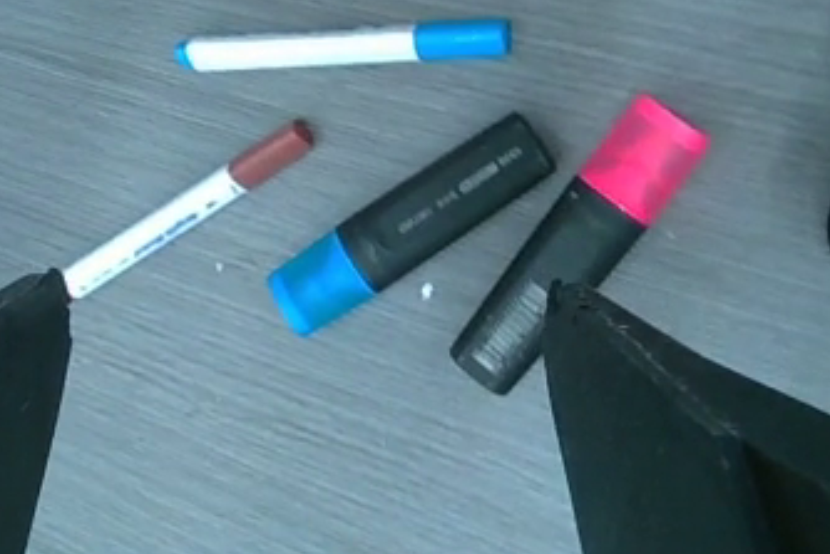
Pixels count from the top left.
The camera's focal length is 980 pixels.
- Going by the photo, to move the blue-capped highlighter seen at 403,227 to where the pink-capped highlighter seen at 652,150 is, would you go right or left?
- right
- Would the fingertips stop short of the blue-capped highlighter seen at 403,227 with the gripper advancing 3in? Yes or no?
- yes
